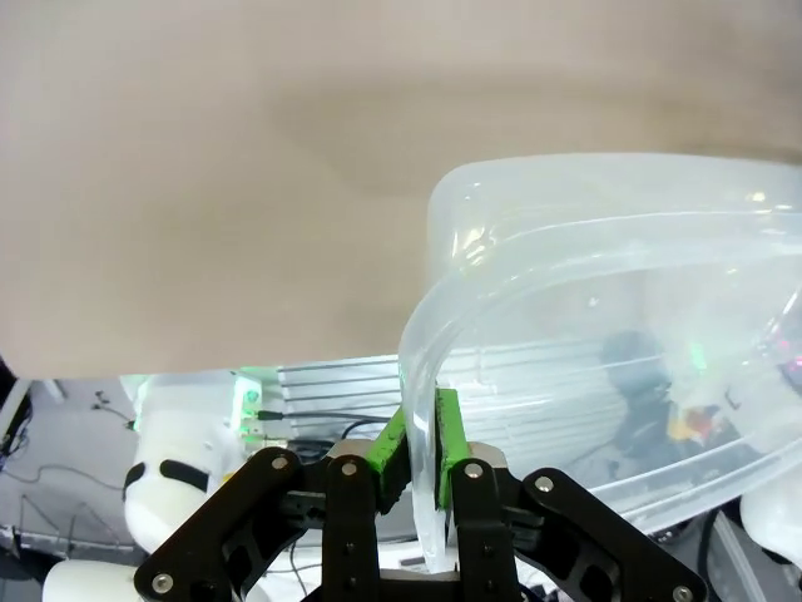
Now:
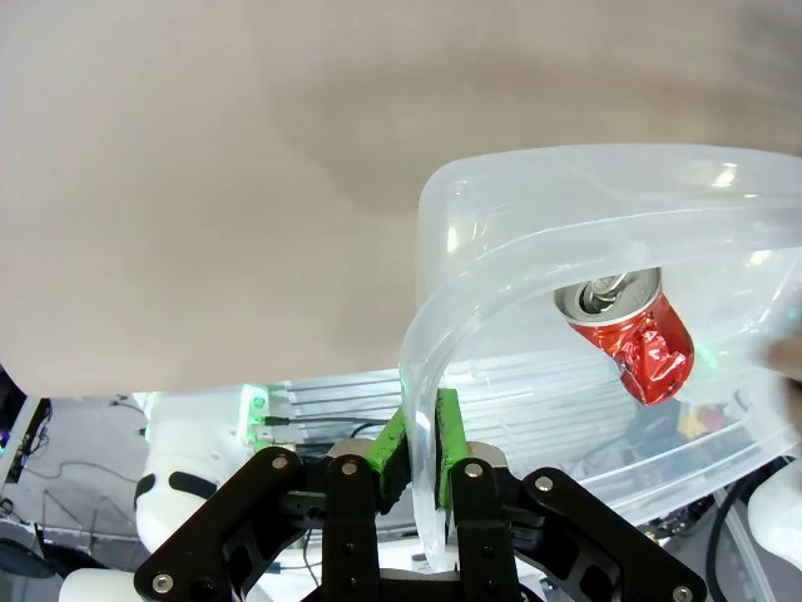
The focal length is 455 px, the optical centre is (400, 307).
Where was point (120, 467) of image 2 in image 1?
[100, 473]
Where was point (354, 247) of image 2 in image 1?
[366, 225]
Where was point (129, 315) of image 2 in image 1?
[132, 289]
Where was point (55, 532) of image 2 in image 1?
[32, 537]
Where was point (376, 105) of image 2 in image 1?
[397, 85]
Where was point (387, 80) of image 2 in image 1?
[409, 62]
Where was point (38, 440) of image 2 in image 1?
[17, 441]
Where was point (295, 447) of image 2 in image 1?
[287, 443]
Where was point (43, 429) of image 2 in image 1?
[23, 430]
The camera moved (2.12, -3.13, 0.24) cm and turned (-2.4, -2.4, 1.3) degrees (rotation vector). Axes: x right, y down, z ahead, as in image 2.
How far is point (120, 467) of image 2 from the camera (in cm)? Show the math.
Match in image 1: (100, 473)
Lens distortion: too large to triangulate
Depth ≈ 193.8 cm
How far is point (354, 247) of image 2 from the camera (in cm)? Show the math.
Match in image 1: (366, 225)
Lens distortion: small
With the camera's turn undone = (366, 225) rotated by (2.4, 2.4, -1.3) degrees = (383, 206)
Parallax in y = 206 − 247 = -41 px
Pixels from centre = 206 − 307 = -101 px
Depth = (focal length × move down − pixels from centre × move ahead) ÷ parallax = (455 × (-3.13) − (-101) × 0.24) ÷ (-41) = (-1424.15 − (-24.24)) ÷ (-41) = -1399.91 ÷ (-41) = 34.1 cm
